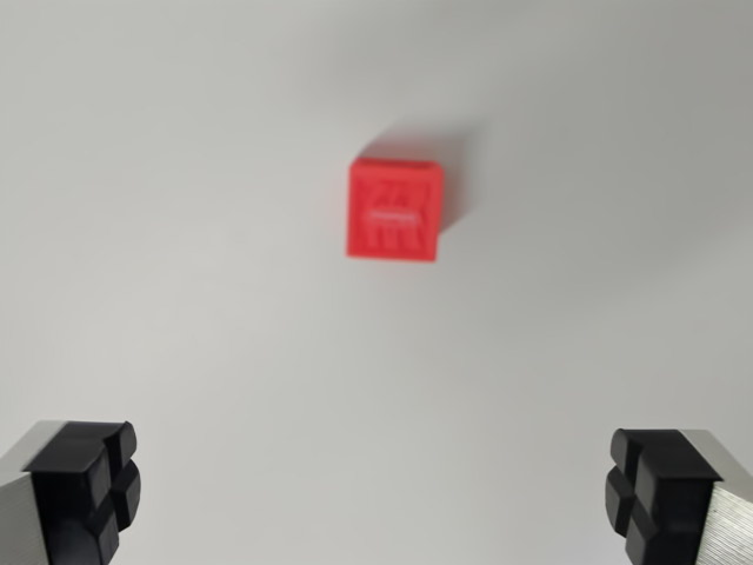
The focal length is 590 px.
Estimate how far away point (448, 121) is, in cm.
37.4
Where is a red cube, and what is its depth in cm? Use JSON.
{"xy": [395, 194], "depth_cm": 34.0}
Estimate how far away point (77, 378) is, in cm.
42.8
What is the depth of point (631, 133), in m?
0.38
